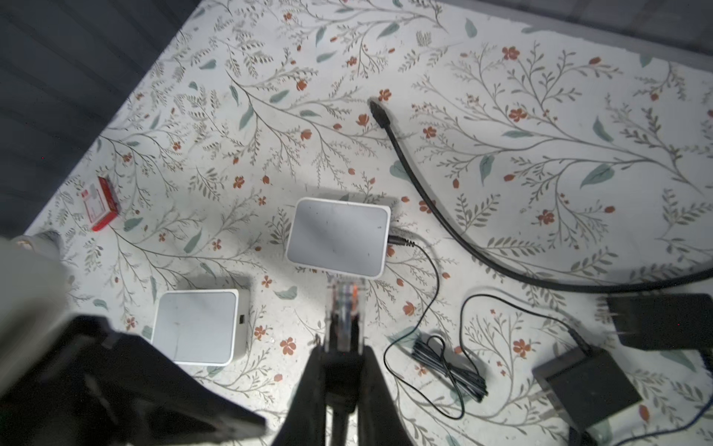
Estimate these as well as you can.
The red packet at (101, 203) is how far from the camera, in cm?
approximately 35.8 centimeters
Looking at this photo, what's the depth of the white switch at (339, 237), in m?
approximately 0.257 meters
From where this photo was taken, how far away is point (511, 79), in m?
approximately 0.278 meters
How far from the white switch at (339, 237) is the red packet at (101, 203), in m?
approximately 0.358 meters
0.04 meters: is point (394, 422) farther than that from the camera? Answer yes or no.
yes
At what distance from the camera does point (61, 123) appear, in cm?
approximately 42.0 centimeters
